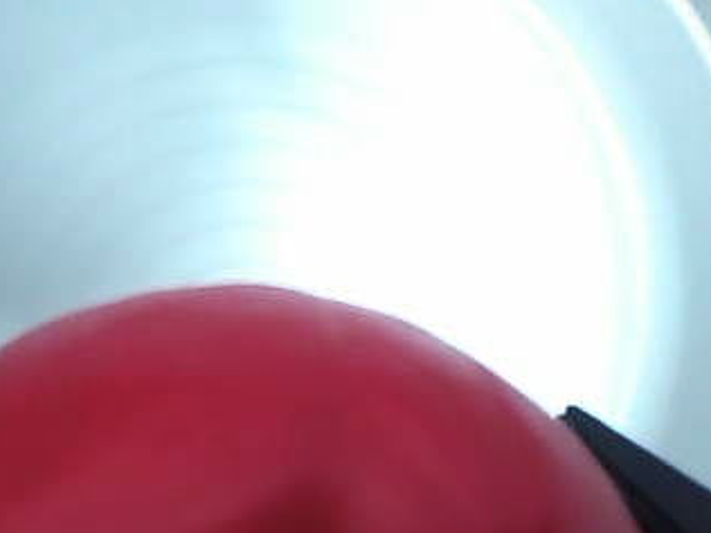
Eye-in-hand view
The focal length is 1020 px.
The camera is separated from the surface at (x=707, y=104) by 180 mm.
Comparing the surface at (x=352, y=410) with the surface at (x=41, y=102), the object at greater depth is the surface at (x=41, y=102).
The Euclidean distance from the surface at (x=457, y=167) to the surface at (x=352, y=410) measures 113 mm.
The surface at (x=586, y=169) has a depth from the camera of 188 mm.
From the camera's viewpoint, the farther of the surface at (x=457, y=167) and the surface at (x=232, y=484) is the surface at (x=457, y=167).
The estimated depth of the surface at (x=84, y=511) from the camera is 68 mm.
